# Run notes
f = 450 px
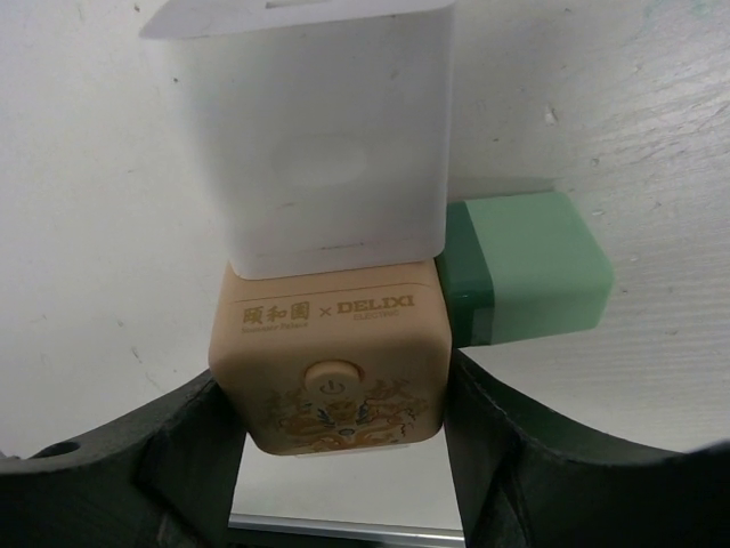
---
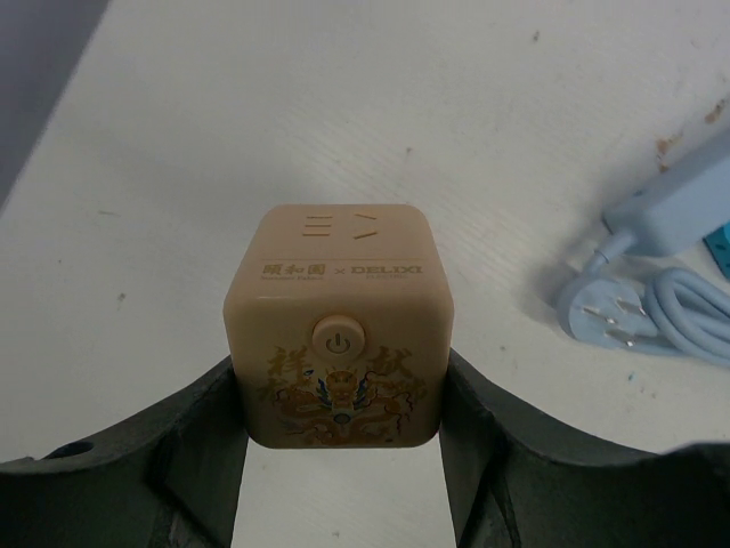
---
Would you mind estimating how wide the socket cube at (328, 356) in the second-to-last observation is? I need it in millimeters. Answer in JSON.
{"answer_mm": 55}
